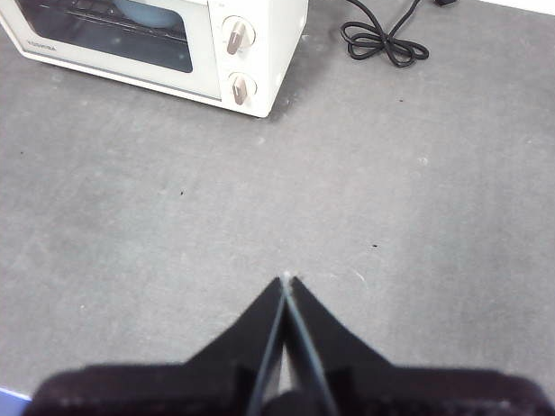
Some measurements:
which is deeper the surface at (354, 61) or the surface at (226, 30)
Tell me briefly. The surface at (354, 61).
I'd like the distance from the camera to the surface at (546, 72). Answer in a sentence. It's roughly 25.2in from the lens.
how far is the surface at (137, 170) from the surface at (268, 115) in real life
Answer in a sentence. That's roughly 7.6in.
Could you work out the distance between the surface at (452, 291) and the surface at (546, 72)? Tell me briefly. Around 16.8in.
For this image, determine the depth of the surface at (137, 170). Tell me briefly. 20.7in.
I want to know how far the surface at (517, 301) is from the camera. Answer in a sentence. The surface at (517, 301) sits about 18.0in away.
